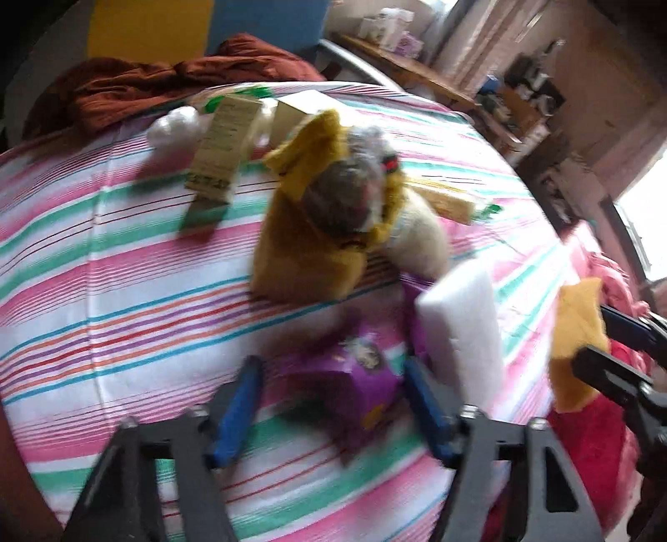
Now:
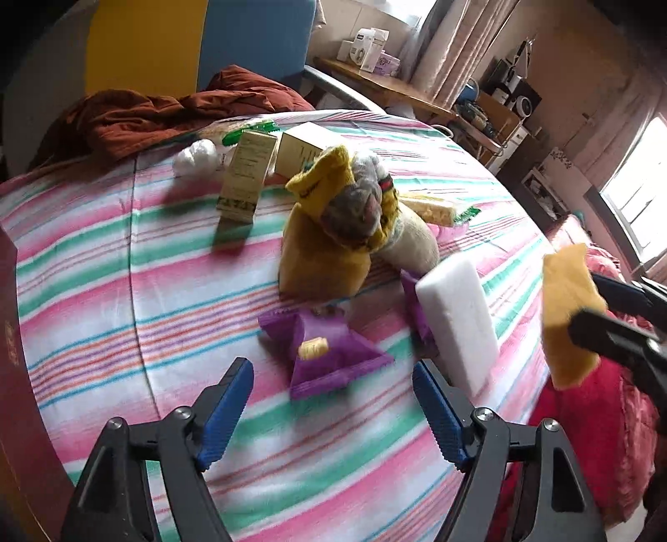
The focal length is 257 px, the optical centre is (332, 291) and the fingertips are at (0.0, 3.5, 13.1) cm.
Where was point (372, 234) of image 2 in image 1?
[367, 229]
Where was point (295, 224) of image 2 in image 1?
[273, 207]
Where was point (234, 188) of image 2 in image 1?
[205, 162]
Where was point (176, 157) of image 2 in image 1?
[152, 127]
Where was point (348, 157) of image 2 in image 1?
[340, 125]
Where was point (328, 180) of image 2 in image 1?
[311, 154]
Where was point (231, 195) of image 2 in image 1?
[202, 170]
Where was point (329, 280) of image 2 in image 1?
[309, 281]
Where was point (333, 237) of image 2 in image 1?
[316, 228]
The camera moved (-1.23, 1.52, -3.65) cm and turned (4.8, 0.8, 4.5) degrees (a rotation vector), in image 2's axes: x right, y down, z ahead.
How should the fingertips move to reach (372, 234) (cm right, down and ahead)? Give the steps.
In image 1: (367, 229)
Lens distortion: small
Corrected for the turn = (367, 229) rotated by (-4.8, -0.8, -4.5) degrees = (359, 249)
Parallax in y = 249 - 234 = 15 px
Pixels from centre = 249 - 291 = -42 px
Depth = (focal length * move down - pixels from centre * move ahead) / parallax = (257 * 1.52 - (-42) * (-3.65)) / 15 = (390.64 - 153.3) / 15 = 237.34 / 15 = 15.8 cm
Right of the camera = (x - centre x) * depth / focal length = (372 - 332) * 15.8 / 257 = 2.5 cm
Down from the camera = (y - centre y) * depth / focal length = (234 - 291) * 15.8 / 257 = -3.5 cm
Offset = (right, down, depth) - fingertips = (2.5, -3.5, 15.8) - (0.0, 3.5, 13.1) = (2.5, -7.0, 2.7) cm
Would the fingertips close on that exact spot? no
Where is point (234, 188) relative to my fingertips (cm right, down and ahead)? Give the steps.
In image 1: (205, 162)
Lens distortion: too large to triangulate
Depth: about 17.9 cm
Right of the camera: about -7.7 cm
Down from the camera: about -8.1 cm
Offset = (right, down, depth) - fingertips = (-7.7, -8.1, 17.9) - (0.0, 3.5, 13.1) = (-7.7, -11.6, 4.8) cm
Would the fingertips close on that exact spot? no
